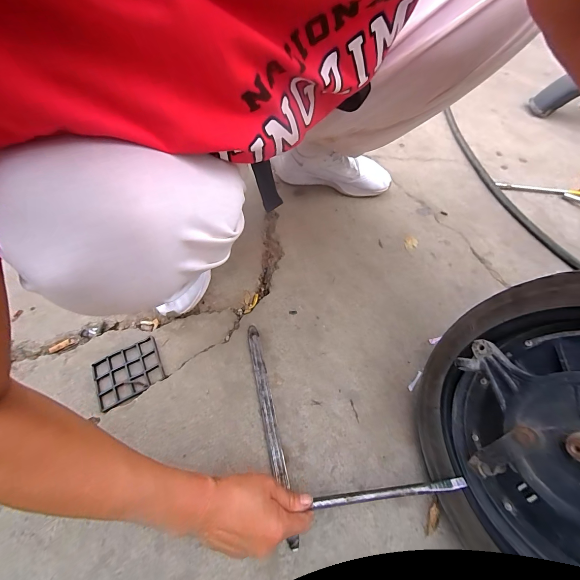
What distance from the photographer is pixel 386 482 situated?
0.392m

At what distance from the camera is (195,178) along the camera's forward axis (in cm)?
19.4

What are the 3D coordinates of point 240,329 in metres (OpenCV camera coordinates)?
(-0.084, 0.067, 0.500)

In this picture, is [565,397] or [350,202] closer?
[565,397]

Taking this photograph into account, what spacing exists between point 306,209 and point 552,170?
69.9 centimetres

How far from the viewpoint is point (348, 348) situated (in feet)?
1.619

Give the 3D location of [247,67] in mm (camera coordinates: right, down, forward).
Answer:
(-24, -125, 166)

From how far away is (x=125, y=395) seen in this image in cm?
44.5

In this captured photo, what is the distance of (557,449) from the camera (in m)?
0.267

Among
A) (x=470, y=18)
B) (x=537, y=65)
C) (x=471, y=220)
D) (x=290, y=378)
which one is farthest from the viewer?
(x=537, y=65)

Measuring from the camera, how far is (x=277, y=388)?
0.447m

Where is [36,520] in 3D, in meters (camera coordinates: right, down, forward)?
(-0.296, 0.269, 0.345)

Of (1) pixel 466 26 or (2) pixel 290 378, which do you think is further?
(2) pixel 290 378

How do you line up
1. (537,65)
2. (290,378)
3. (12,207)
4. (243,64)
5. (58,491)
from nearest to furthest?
(12,207)
(243,64)
(58,491)
(290,378)
(537,65)

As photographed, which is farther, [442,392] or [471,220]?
[471,220]

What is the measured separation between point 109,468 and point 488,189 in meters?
0.890

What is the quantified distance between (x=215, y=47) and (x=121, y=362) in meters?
0.463

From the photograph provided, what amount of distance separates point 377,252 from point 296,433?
37.9 cm

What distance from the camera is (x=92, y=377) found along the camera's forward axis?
1.509ft

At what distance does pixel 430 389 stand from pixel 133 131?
16.90 inches

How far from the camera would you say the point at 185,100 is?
15.9 centimetres

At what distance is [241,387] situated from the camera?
445 millimetres

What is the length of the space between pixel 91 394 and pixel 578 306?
2.056ft
